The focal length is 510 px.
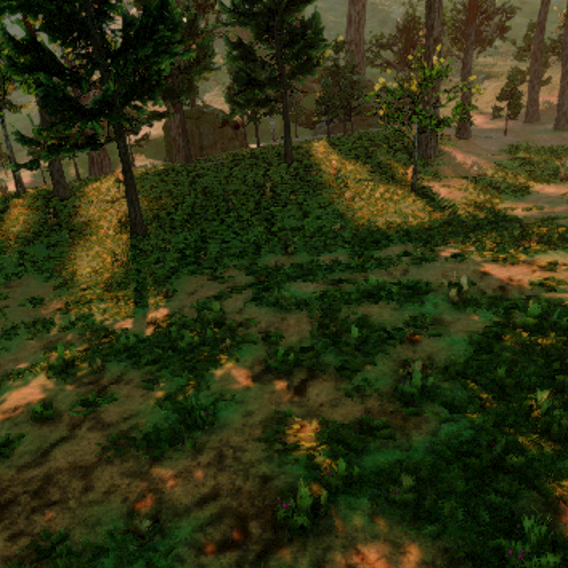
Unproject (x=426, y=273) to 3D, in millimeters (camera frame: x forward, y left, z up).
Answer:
(15430, -3921, 187)

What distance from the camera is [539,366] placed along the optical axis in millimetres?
9760

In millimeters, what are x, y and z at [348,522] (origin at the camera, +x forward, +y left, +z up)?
(6312, -809, -3026)

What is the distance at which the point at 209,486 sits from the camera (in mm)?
7165

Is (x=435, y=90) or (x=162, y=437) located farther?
(x=435, y=90)

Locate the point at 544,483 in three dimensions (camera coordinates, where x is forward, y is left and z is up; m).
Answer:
(6.78, -3.30, -2.59)

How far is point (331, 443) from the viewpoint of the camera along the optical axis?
7.76m

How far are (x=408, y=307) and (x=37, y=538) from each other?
9554 millimetres

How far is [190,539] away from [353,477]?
245cm

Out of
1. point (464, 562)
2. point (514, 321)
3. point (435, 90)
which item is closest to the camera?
point (464, 562)

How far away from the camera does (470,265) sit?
15.6 metres

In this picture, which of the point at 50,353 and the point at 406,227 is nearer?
the point at 50,353

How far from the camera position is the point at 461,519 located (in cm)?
612

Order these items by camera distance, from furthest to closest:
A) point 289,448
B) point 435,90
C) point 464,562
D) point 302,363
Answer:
point 435,90
point 302,363
point 289,448
point 464,562

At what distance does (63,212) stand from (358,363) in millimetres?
17975

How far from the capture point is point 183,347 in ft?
39.2

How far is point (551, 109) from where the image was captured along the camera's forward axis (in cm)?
4545

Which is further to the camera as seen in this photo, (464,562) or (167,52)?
(167,52)

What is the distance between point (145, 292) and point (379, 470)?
11.2 m

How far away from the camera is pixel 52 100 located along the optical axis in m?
15.8

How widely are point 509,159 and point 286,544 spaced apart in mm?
27926

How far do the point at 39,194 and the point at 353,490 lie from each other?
2377cm

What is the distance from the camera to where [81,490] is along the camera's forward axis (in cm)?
728
